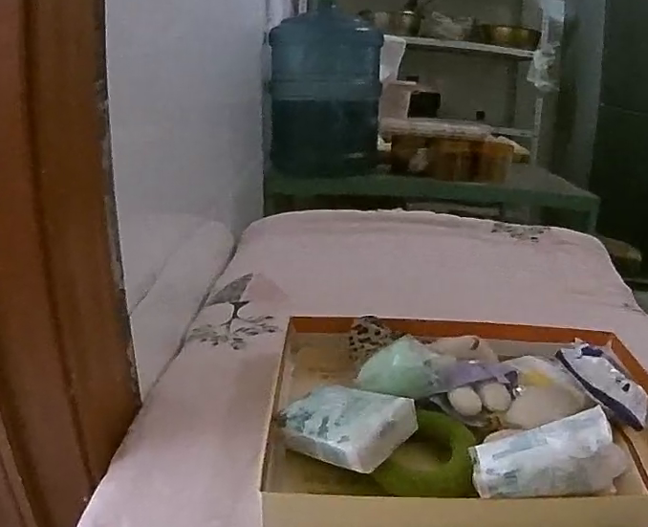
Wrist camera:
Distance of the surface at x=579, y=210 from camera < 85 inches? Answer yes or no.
Yes.
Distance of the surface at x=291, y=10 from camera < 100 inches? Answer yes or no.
Yes.
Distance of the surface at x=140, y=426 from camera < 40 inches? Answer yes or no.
Yes.
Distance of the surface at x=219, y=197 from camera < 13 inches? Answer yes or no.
No.
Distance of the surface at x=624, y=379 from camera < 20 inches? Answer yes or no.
Yes.
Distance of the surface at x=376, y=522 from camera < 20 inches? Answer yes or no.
Yes.
